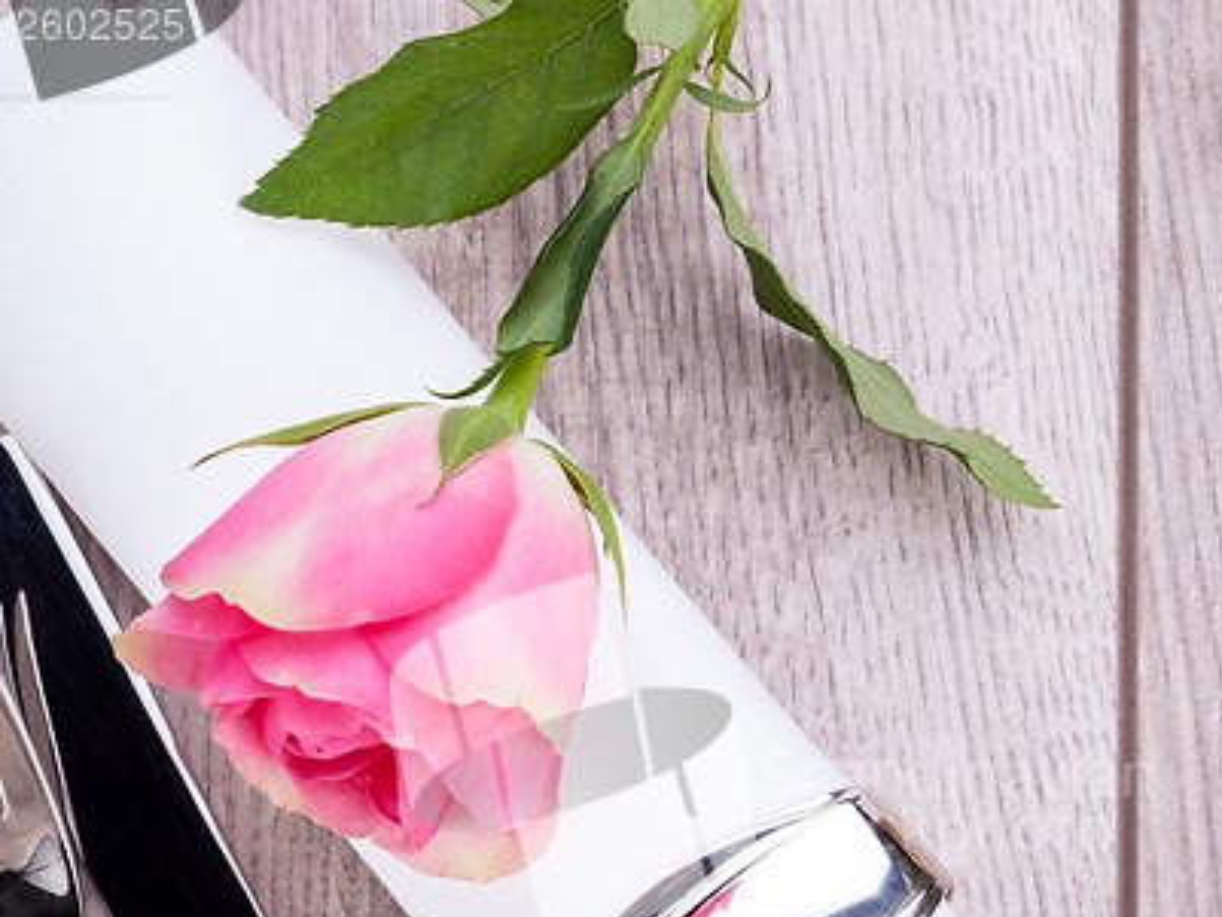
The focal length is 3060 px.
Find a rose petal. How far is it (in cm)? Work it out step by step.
Position in the image: (355, 531)
Opposite edges: (166, 583), (513, 482)
Size in the image = √((513 − 166)² + (583 − 482)²) = 361 px
Actual size ≈ 4.2 cm
Distance from the camera = focal length × actual size ÷ size in the image = 3060 × 4.2 ÷ 361 = 35.6 cm
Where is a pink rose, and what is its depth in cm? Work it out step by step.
Position in the image: (391, 641)
Opposite edges: (251, 495), (556, 799)
Size in the image = √((556 − 251)² + (799 − 495)²) = 431 px
Actual size ≈ 5.0 cm
Distance from the camera = focal length × actual size ÷ size in the image = 3060 × 5.0 ÷ 431 = 35.5 cm
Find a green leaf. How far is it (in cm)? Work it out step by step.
Position in the image: (860, 367)
Opposite edges: (708, 193), (1049, 507)
Size in the image = √((1049 − 708)² + (507 − 193)²) = 464 px
Actual size ≈ 6.2 cm
Distance from the camera = focal length × actual size ÷ size in the image = 3060 × 6.2 ÷ 464 = 40.9 cm
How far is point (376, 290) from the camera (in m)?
0.406
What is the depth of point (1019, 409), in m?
0.428
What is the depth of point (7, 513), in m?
0.406
